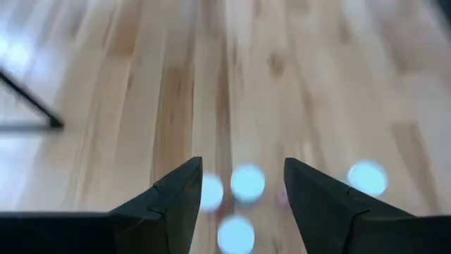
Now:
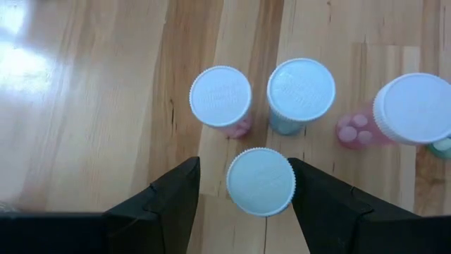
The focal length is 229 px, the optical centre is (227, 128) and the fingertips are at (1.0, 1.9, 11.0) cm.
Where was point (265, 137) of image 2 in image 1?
[233, 209]
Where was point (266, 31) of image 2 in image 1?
[222, 138]
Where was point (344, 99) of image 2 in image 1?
[275, 181]
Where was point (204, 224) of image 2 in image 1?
out of view
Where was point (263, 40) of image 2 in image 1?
[221, 144]
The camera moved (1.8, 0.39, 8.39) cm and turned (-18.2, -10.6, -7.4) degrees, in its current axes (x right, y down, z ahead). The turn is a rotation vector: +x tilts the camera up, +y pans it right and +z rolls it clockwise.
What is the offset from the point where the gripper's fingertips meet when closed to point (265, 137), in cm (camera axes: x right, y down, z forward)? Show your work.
Same point in image 1: (233, 209)
Lens distortion: small
Without the rotation = (233, 209) rotated by (18.2, 10.6, 7.4) degrees = (269, 137)
Disparity in x = 269 - 265 = 4 px, too small to triangulate
Estimated depth ≈ 14.9 cm
Right of the camera = (x - centre x) · depth / focal length = (265 - 227) · 14.9 / 229 = 2.5 cm
Down from the camera = (y - centre y) · depth / focal length = (137 - 128) · 14.9 / 229 = 0.6 cm
Offset = (right, down, depth) - fingertips = (2.5, 0.6, 14.9) - (1.0, 1.9, 11.0) = (1.5, -1.3, 3.9) cm
Between the fingers? no
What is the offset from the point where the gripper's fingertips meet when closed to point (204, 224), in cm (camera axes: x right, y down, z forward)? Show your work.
Same point in image 1: out of view, so can't triangulate
Estimated depth ≈ 14.5 cm
Right of the camera = (x - centre x) · depth / focal length = (204 - 227) · 14.5 / 229 = -1.5 cm
Down from the camera = (y - centre y) · depth / focal length = (224 - 128) · 14.5 / 229 = 6.1 cm
Offset = (right, down, depth) - fingertips = (-1.5, 6.1, 14.5) - (1.0, 1.9, 11.0) = (-2.5, 4.2, 3.5) cm
Between the fingers? no
